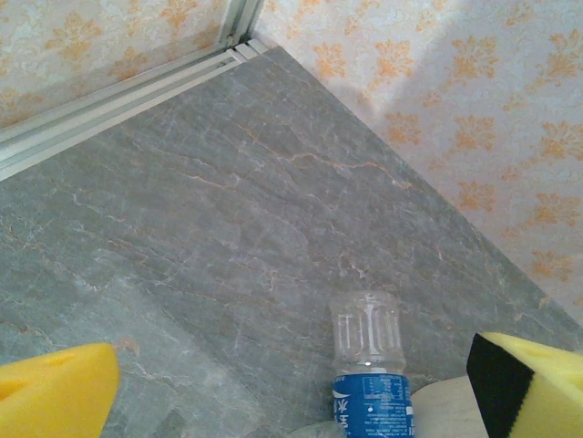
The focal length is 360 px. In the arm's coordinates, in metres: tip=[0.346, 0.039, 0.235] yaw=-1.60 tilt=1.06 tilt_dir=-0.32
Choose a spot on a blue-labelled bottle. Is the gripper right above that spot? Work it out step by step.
Blue-labelled bottle: pixel (373, 406)
Going straight down, the gripper lands at: (160, 404)
Error right in the image: about 0.150 m
Error up in the image: about -0.002 m
Image right, in the arm's axes = (cos(yaw), sin(yaw)) = (cos(-1.60), sin(-1.60)) = (-0.029, -1.000)
Image up, in the arm's axes = (-sin(yaw), cos(yaw)) = (1.000, -0.029)
Move = error right * image right + error up * image up = 0.150 * (-0.029, -1.000) + (-0.002) * (1.000, -0.029) = (-0.006, -0.150) m
Goal = tip + move = (0.346, 0.039) + (-0.006, -0.150) = (0.340, -0.111) m
Length of the move = sqrt((-0.006)^2 + (-0.150)^2) = 0.150 m
Lined up (within 0.02 m)? 0.150 >= 0.02, so no
